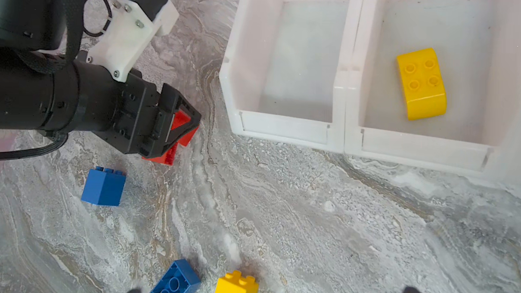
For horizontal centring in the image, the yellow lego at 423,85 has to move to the left.
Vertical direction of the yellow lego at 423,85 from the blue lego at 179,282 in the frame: up
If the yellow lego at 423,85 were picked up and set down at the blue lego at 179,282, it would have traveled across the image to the left.
